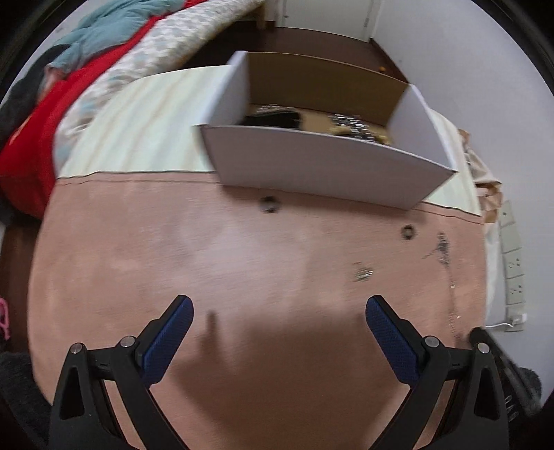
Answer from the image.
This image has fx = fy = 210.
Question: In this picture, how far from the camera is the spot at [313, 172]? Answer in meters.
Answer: Estimated at 0.143 meters.

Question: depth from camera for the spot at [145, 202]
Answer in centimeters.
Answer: That's 16.4 centimeters.

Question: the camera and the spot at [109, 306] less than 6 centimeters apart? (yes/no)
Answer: No.

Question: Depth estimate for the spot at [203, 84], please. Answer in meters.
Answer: Looks like 0.224 meters.

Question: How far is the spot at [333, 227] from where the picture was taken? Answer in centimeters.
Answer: Roughly 16.6 centimeters from the viewpoint.

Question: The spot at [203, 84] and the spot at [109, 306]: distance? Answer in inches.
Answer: Best guess: 11.3 inches.

